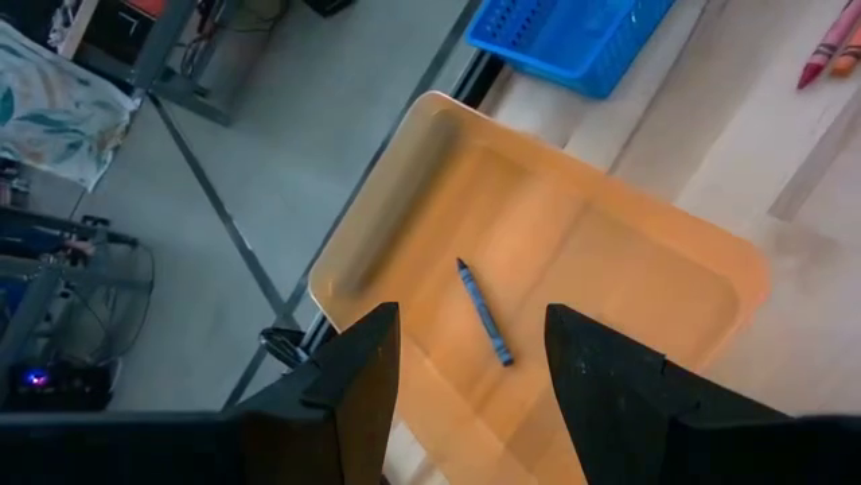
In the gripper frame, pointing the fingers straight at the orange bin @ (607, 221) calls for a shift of 102 millimeters right and 27 millimeters down.
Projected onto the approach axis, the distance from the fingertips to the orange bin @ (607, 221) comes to 177 millimeters.
